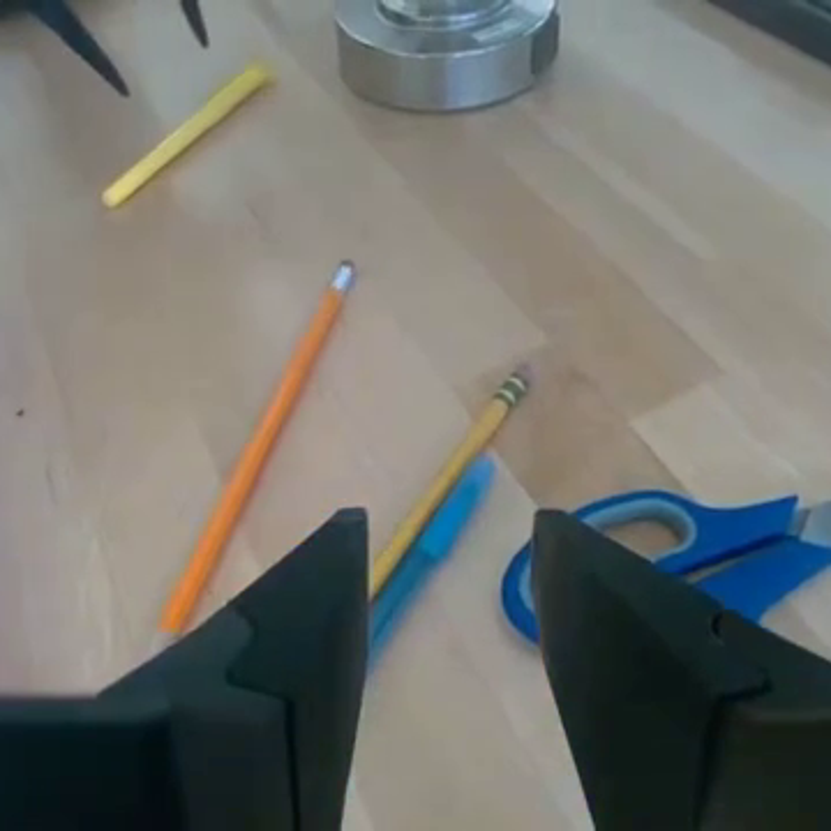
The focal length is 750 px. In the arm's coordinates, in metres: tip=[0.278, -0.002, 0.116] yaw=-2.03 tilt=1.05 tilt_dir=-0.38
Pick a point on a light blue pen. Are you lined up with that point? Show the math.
Light blue pen: at (430, 550)
Going straight down, the gripper lands at: (491, 764)
Error right in the image: about -0.014 m
Error up in the image: about 0.061 m
Image right, in the arm's axes = (cos(yaw), sin(yaw)) = (cos(-2.03), sin(-2.03)) = (-0.443, -0.896)
Image up, in the arm's axes = (-sin(yaw), cos(yaw)) = (0.896, -0.443)
Move = error right * image right + error up * image up = -0.014 * (-0.443, -0.896) + 0.061 * (0.896, -0.443) = (0.061, -0.014) m
Goal = tip + move = (0.278, -0.002) + (0.061, -0.014) = (0.339, -0.016) m
Length of the move = sqrt(0.061^2 + (-0.014)^2) = 0.063 m
Lined up (within 0.02 m)? 0.063 >= 0.02, so no
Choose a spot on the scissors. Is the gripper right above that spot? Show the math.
Scissors: at (774, 541)
Going straight down, the gripper lands at: (491, 764)
Error right in the image: about 0.091 m
Error up in the image: about 0.058 m
Image right, in the arm's axes = (cos(yaw), sin(yaw)) = (cos(-2.03), sin(-2.03)) = (-0.443, -0.896)
Image up, in the arm's axes = (-sin(yaw), cos(yaw)) = (0.896, -0.443)
Move = error right * image right + error up * image up = 0.091 * (-0.443, -0.896) + 0.058 * (0.896, -0.443) = (0.012, -0.107) m
Goal = tip + move = (0.278, -0.002) + (0.012, -0.107) = (0.290, -0.109) m
Length of the move = sqrt(0.012^2 + (-0.107)^2) = 0.108 m
Lined up (within 0.02 m)? 0.108 >= 0.02, so no
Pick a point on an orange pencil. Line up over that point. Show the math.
Orange pencil: at (292, 382)
Going straight down, the gripper lands at: (491, 764)
Error right in the image: about -0.065 m
Error up in the image: about 0.135 m
Image right, in the arm's axes = (cos(yaw), sin(yaw)) = (cos(-2.03), sin(-2.03)) = (-0.443, -0.896)
Image up, in the arm's axes = (-sin(yaw), cos(yaw)) = (0.896, -0.443)
Move = error right * image right + error up * image up = -0.065 * (-0.443, -0.896) + 0.135 * (0.896, -0.443) = (0.150, -0.002) m
Goal = tip + move = (0.278, -0.002) + (0.150, -0.002) = (0.428, -0.004) m
Length of the move = sqrt(0.150^2 + (-0.002)^2) = 0.150 m
Lined up before moving (within 0.02 m)? 0.150 >= 0.02, so no
